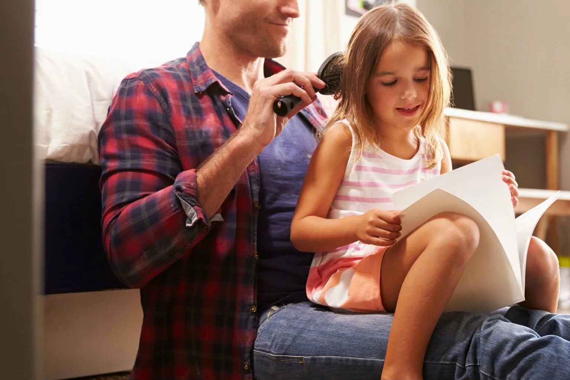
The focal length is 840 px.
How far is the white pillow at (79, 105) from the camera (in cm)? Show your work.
Edge pixels: (86, 52), (86, 163)
Physical size ≈ 19.2 cm
Size in the image = 163 - 52 = 111 px
Depth = focal length * physical size / size in the image = 840 * 19.2 / 111 = 145.3 cm
